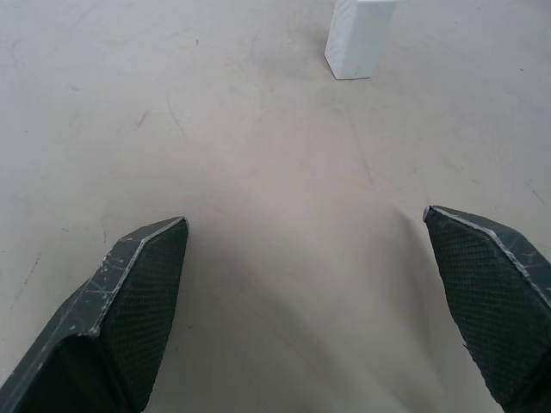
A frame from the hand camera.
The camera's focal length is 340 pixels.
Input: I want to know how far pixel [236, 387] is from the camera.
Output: 8.2 centimeters
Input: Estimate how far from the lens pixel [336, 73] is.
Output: 14.6 centimeters
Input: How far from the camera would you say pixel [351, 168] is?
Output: 12.2 centimeters
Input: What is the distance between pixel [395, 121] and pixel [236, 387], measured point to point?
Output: 11.2 centimeters
